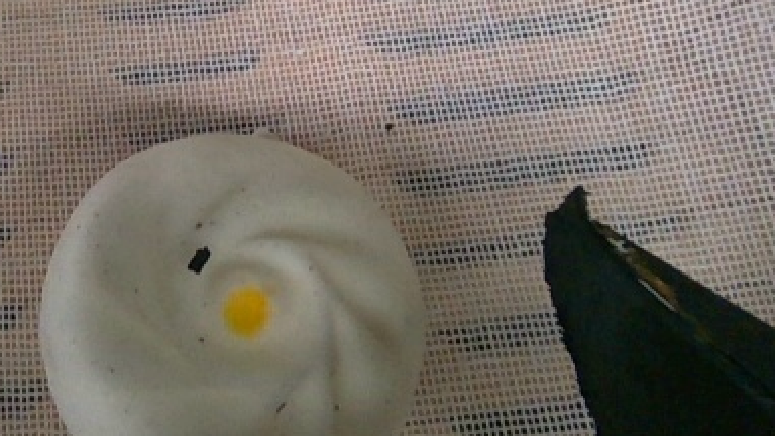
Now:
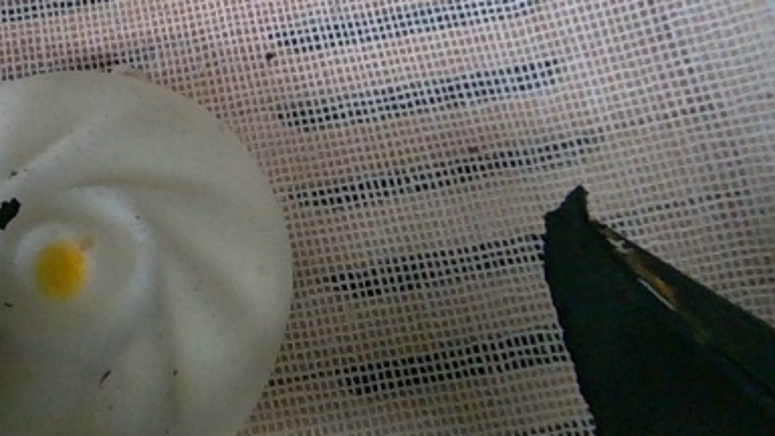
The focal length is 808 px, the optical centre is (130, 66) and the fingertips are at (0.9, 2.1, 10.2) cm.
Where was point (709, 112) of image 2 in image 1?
out of view
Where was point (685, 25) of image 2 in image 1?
[771, 119]
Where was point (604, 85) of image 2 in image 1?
[695, 170]
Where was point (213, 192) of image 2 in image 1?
[365, 248]
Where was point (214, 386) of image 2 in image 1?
[370, 421]
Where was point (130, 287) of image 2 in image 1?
[305, 330]
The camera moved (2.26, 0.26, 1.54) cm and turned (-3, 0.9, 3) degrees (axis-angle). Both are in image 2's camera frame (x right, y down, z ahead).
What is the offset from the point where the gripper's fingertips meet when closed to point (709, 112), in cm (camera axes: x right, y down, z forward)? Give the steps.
Same point in image 1: out of view, so can't triangulate
Estimated depth ≈ 12.3 cm
Right of the camera = (x − centre x) × depth / focal length = (709 − 130) × 12.3 / 808 = 8.8 cm
Down from the camera = (y − centre y) × depth / focal length = (112 − 66) × 12.3 / 808 = 0.7 cm
Offset = (right, down, depth) − fingertips = (8.8, 0.7, 12.3) − (0.9, 2.1, 10.2) = (7.9, -1.4, 2.1) cm
Between the fingers? no
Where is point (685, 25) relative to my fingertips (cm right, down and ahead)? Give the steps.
Same point in image 1: (771, 119)
Lens distortion: small
With the camera's turn undone = (771, 119) rotated by (3, -0.9, -3) degrees = (751, 43)
Shift in x = 751 − 685 = 66 px
Pixels from centre = 751 − 130 = 621 px
Depth = (focal length × move right − pixels from centre × move ahead) / shift = (808 × 2.26 − 621 × 1.54) / 66 = (1826.08 − 956.34) / 66 = 869.74 / 66 = 13.2 cm
Right of the camera = (x − centre x) × depth / focal length = (685 − 130) × 13.2 / 808 = 9.1 cm
Down from the camera = (y − centre y) × depth / focal length = (25 − 66) × 13.2 / 808 = -0.7 cm
Offset = (right, down, depth) − fingertips = (9.1, -0.7, 13.2) − (0.9, 2.1, 10.2) = (8.2, -2.8, 3.0) cm
Between the fingers? no
